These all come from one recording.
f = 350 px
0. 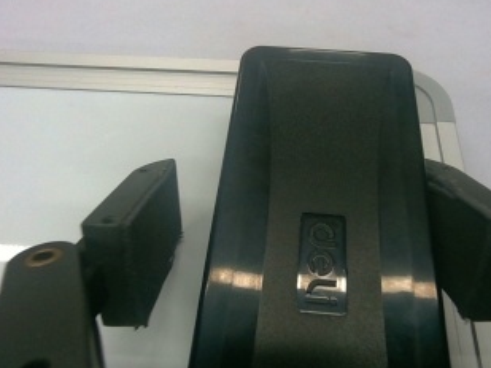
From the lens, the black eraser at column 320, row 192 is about 3.4 inches away.
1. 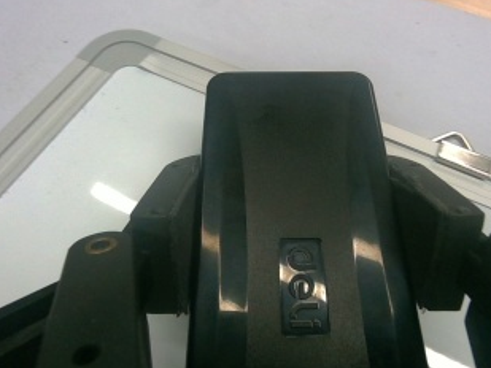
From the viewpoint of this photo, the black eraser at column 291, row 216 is 3.1 inches away.
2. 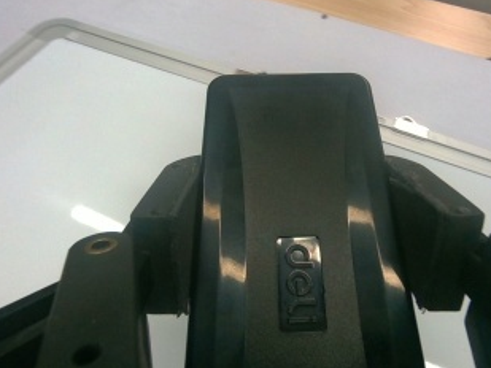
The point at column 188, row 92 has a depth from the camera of 8.4 inches.
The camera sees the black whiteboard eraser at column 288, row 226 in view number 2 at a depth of 3.0 inches.
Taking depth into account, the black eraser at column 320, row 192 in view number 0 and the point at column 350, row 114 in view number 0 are 1.0 inches apart.
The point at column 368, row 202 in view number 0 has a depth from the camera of 3.3 inches.
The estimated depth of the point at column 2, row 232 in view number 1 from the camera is 4.5 inches.
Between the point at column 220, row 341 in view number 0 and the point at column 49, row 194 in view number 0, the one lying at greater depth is the point at column 49, row 194 in view number 0.
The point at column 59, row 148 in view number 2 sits 7.6 inches from the camera.
